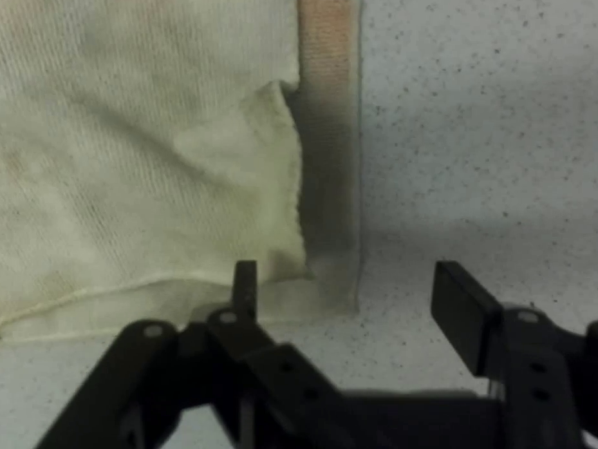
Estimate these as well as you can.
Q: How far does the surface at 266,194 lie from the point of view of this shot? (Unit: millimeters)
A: Depth: 214 millimeters.
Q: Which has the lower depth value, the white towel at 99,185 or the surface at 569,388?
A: The surface at 569,388 is the nearer one.
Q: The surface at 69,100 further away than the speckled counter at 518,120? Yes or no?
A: no
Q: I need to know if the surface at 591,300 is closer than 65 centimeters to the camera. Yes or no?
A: yes
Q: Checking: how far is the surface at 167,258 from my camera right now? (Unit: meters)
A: Roughly 0.223 meters from the viewpoint.
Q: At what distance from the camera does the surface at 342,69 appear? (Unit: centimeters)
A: Maybe 19.8 centimeters.
